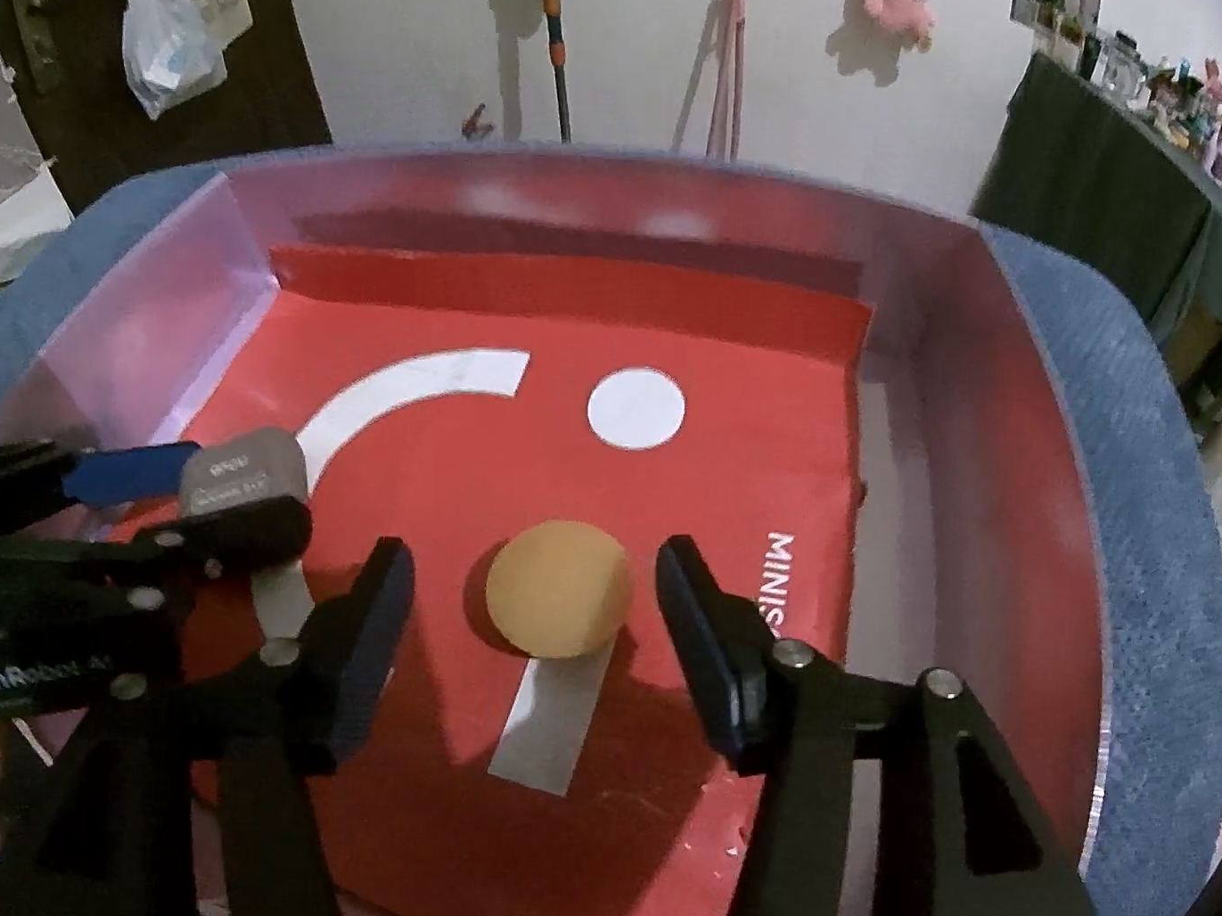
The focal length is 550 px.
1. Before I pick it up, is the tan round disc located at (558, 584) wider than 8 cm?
No
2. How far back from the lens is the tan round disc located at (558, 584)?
About 13.4 cm.
